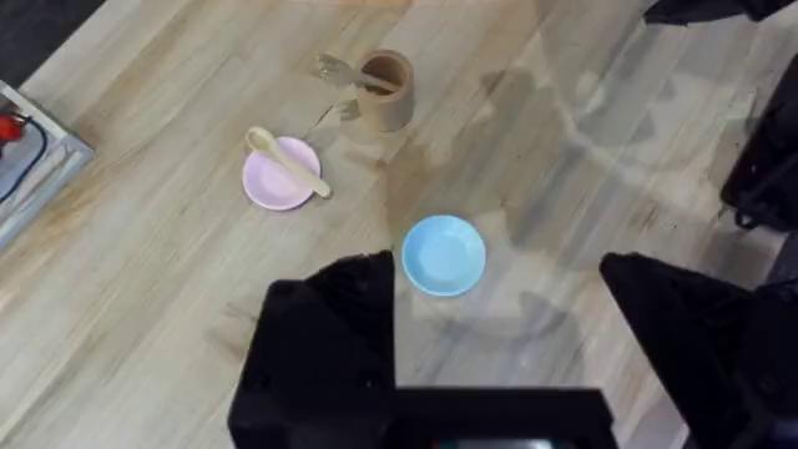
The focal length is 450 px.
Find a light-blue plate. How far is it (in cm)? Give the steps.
Location: (444, 245)
Edges: (402, 256), (485, 256)
Span in pixels = 485 - 402 = 83 px
Actual span ≈ 7.9 cm
Depth = focal length × actual span / span in pixels = 450 × 7.9 / 83 = 42.8 cm
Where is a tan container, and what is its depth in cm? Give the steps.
Location: (387, 107)
Edges: (385, 50), (385, 131)
Span in pixels = 131 - 50 = 81 px
Actual span ≈ 7.8 cm
Depth = focal length × actual span / span in pixels = 450 × 7.8 / 81 = 43.3 cm
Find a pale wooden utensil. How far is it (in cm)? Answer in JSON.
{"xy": [262, 141], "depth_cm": 46.7}
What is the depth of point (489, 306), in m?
0.426
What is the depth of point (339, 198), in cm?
46.2
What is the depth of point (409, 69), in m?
0.434
